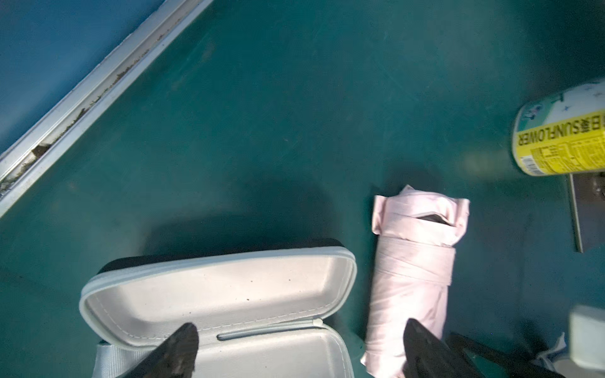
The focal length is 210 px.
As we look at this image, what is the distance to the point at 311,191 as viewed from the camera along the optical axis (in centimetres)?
19.6

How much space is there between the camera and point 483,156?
23.3cm

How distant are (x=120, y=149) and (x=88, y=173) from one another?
2.8cm

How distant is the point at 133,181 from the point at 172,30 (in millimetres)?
115

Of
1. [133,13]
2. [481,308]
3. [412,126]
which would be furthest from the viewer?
[481,308]

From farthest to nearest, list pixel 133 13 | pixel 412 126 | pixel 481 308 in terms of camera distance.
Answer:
1. pixel 481 308
2. pixel 412 126
3. pixel 133 13

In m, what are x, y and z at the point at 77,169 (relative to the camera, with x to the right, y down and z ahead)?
(-0.166, -0.026, 0.159)

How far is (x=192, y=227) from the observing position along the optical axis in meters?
0.177

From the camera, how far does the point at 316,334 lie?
0.197 metres

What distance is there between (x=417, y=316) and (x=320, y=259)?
92 mm

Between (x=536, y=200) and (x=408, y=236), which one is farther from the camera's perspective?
(x=536, y=200)

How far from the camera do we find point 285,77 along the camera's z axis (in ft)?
0.609

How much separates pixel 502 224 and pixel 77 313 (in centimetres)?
41.9

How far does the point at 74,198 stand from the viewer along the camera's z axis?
0.160 metres

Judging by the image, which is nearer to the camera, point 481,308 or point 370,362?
point 370,362

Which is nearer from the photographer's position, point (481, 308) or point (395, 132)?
point (395, 132)

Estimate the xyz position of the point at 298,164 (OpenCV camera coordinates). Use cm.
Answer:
(0.0, -3.4, 19.2)

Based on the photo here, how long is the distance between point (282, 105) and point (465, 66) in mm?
201

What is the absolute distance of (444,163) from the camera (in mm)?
224

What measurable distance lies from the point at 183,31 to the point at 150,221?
144 mm

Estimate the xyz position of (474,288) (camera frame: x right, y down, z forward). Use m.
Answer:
(0.201, 0.089, 0.240)

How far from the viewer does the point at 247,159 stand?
18.3 cm

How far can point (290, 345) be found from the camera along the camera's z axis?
0.641 ft
